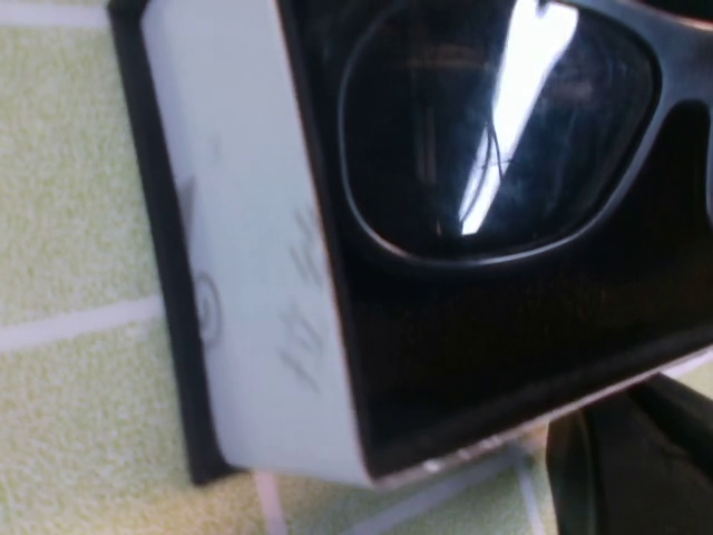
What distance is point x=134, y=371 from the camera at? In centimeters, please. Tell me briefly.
The camera sees point x=134, y=371 at a depth of 8.9cm.
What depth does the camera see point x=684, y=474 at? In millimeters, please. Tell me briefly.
Point x=684, y=474 lies at roughly 82mm from the camera.
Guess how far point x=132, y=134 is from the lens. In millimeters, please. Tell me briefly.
The depth of point x=132, y=134 is 93mm.
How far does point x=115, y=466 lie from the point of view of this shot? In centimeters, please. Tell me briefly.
Measured from the camera, point x=115, y=466 is 8.6cm away.
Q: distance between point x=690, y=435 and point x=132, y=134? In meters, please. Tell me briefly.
The distance separating point x=690, y=435 and point x=132, y=134 is roughly 0.085m.
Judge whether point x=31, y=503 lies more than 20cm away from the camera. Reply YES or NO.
NO
